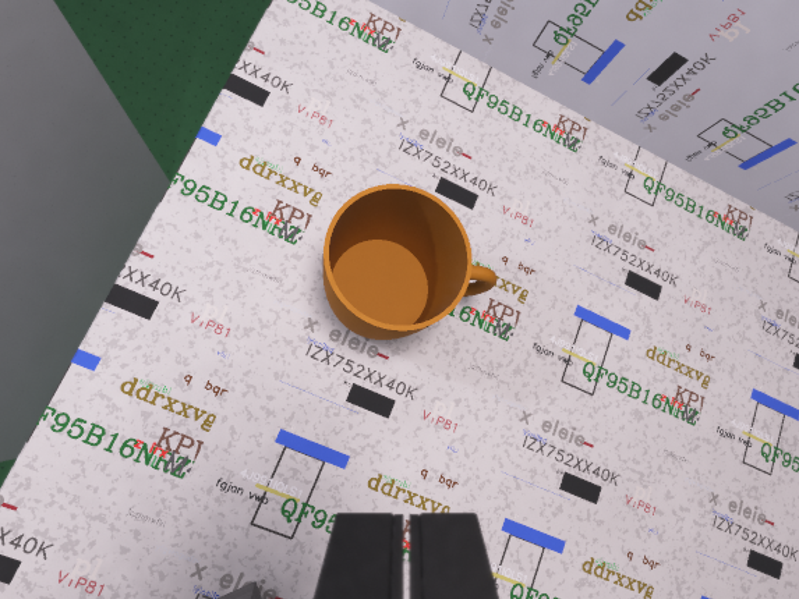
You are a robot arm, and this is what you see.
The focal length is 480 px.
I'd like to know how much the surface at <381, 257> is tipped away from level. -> About 0 degrees.
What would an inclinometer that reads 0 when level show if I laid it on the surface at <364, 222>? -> About 87 degrees.
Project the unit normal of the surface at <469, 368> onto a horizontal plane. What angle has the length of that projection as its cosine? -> About 90 degrees.
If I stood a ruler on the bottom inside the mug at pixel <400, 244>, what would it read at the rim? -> About 8.6 cm.
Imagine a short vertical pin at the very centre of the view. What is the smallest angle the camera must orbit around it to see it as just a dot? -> About 16 degrees.
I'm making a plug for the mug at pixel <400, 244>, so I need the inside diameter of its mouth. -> About 8.7 cm.
